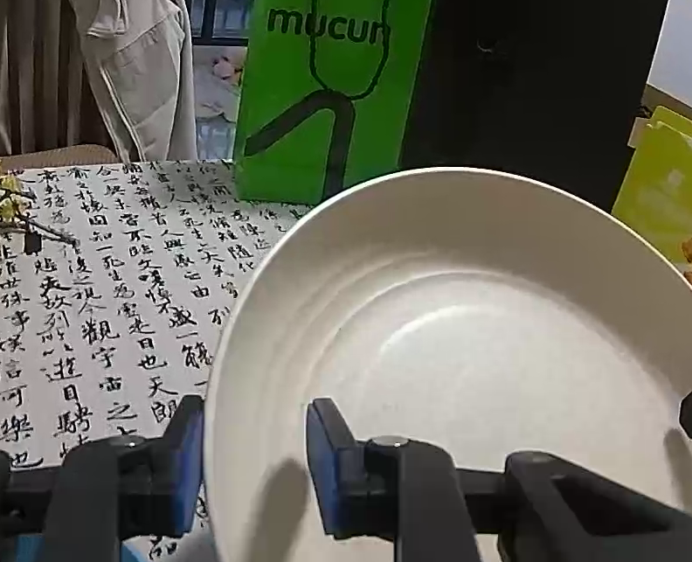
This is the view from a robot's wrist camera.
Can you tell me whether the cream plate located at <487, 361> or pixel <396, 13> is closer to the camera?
cream plate located at <487, 361>
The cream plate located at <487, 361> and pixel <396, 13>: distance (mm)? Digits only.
530
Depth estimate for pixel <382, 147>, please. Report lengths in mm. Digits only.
727
